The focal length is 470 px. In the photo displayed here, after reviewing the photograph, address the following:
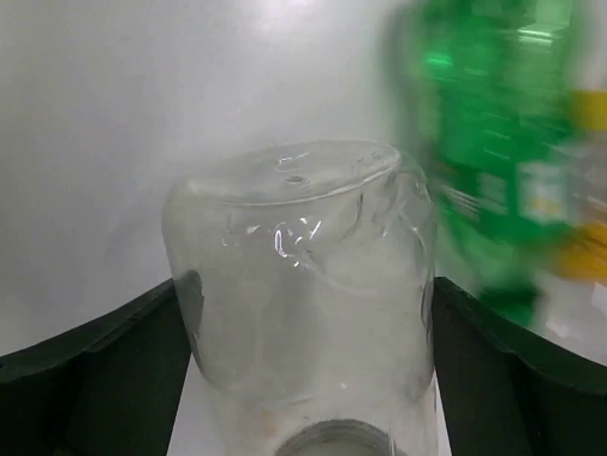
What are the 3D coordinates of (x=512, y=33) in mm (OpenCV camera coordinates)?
(75, -70, 164)

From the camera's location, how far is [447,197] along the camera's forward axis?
0.20 m

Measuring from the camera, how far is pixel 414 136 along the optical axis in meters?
0.22

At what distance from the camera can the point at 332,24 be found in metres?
0.19

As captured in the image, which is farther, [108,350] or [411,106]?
[411,106]

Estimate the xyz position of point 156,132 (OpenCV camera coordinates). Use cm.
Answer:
(-5.9, -3.9, 19.5)

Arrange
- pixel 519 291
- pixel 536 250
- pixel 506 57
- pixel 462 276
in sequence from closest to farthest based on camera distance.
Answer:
pixel 506 57 < pixel 536 250 < pixel 519 291 < pixel 462 276

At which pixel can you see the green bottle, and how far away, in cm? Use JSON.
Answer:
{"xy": [494, 144], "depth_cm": 17.4}

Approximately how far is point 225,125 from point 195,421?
15.2cm

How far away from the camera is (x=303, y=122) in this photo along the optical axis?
20.6 centimetres

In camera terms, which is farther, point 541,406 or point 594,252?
point 594,252

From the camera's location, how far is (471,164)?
18.1 centimetres

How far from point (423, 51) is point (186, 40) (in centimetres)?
9.3

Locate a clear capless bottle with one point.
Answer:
(302, 313)

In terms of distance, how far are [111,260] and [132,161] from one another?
45 millimetres

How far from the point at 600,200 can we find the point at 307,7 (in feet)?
0.52

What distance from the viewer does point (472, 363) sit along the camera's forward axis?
99 millimetres

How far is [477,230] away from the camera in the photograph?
190mm

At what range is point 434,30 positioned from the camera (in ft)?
0.58
